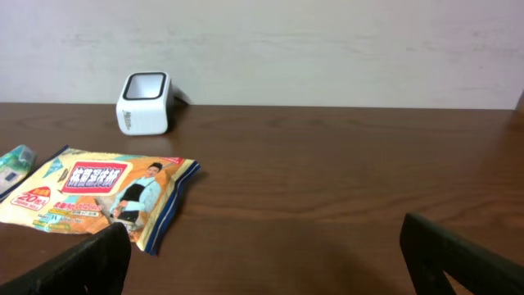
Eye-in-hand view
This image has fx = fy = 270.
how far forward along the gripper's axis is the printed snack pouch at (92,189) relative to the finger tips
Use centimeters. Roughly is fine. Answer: The printed snack pouch at (92,189) is 19 centimeters ahead.
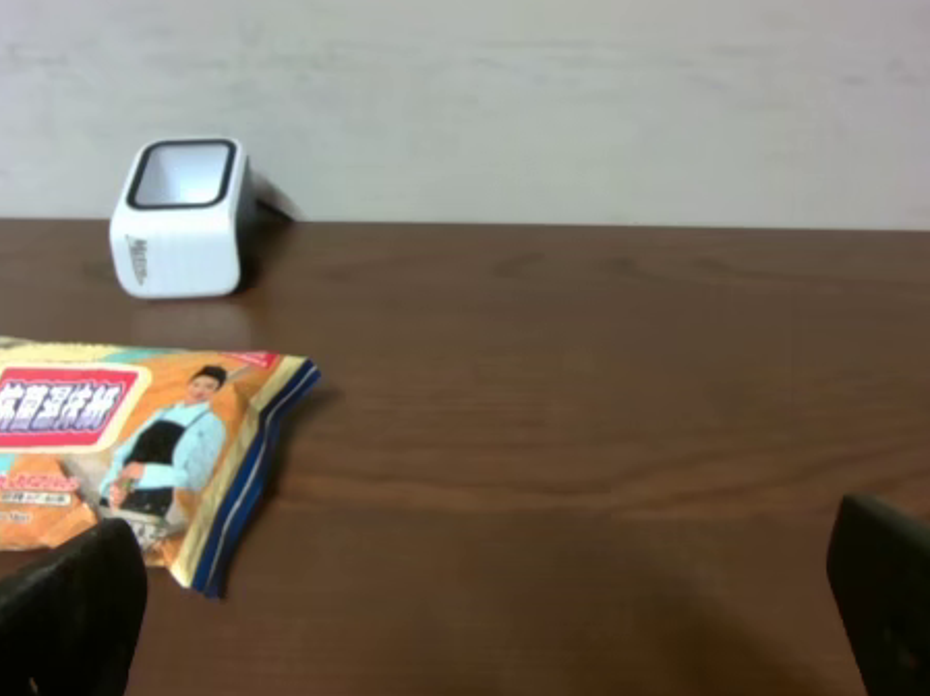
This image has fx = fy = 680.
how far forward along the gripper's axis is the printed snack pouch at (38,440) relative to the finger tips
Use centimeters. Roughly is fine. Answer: The printed snack pouch at (38,440) is 18 centimeters ahead.
